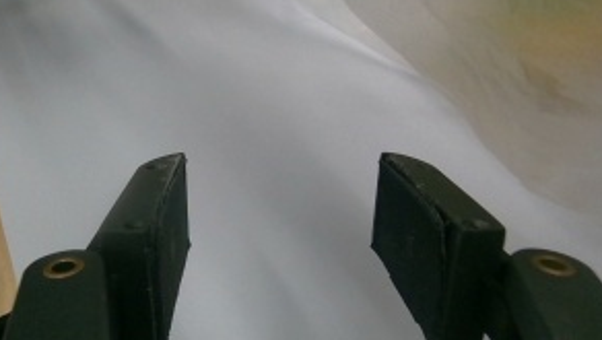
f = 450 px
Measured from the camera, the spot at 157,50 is 12 inches away.
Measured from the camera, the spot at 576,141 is 8 inches away.
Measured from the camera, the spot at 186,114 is 10 inches away.
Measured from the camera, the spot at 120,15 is 13 inches away.
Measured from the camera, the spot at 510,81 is 9 inches away.
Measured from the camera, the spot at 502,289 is 3 inches away.
